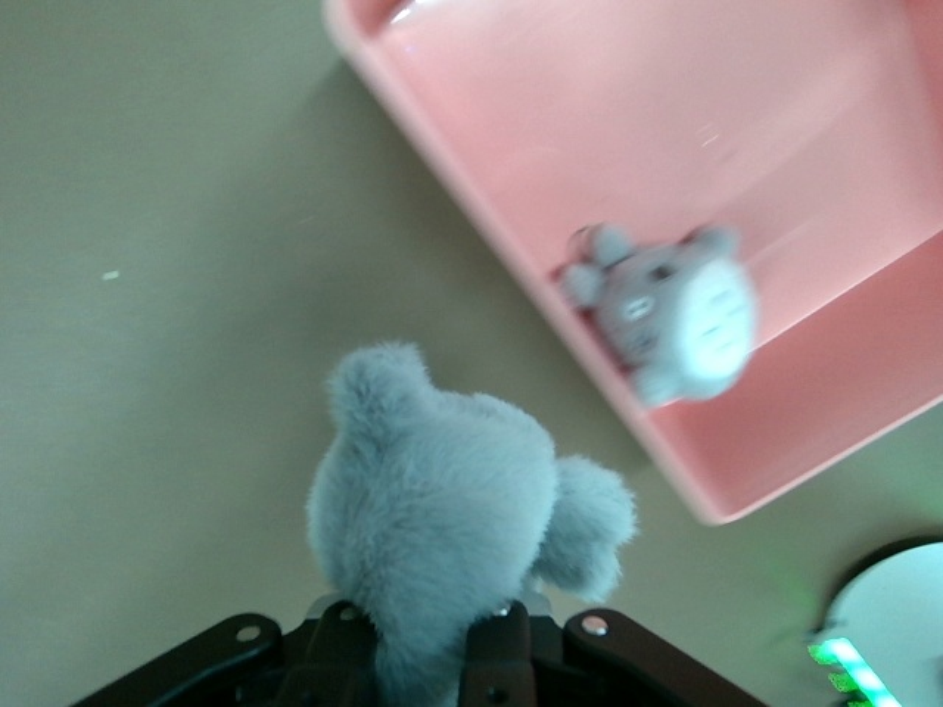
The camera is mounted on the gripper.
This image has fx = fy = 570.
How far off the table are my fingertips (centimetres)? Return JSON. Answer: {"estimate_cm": 20.3}
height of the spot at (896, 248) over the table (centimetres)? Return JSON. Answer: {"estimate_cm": 0.0}
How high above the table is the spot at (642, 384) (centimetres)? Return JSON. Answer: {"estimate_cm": 7.9}
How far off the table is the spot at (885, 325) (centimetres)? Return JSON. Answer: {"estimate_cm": 4.2}
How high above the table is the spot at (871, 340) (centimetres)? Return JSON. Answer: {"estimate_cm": 4.5}
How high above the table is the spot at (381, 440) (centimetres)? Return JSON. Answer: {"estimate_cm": 20.6}
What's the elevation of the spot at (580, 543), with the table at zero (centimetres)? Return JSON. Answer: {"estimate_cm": 20.8}
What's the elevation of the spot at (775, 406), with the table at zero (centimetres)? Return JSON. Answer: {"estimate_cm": 4.9}
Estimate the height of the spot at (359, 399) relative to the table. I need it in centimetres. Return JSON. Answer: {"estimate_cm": 19.7}
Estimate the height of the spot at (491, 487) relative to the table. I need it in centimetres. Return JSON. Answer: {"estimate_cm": 21.8}
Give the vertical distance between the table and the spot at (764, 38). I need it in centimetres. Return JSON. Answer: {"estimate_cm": 0.0}
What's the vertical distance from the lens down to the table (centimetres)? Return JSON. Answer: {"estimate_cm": 31.9}
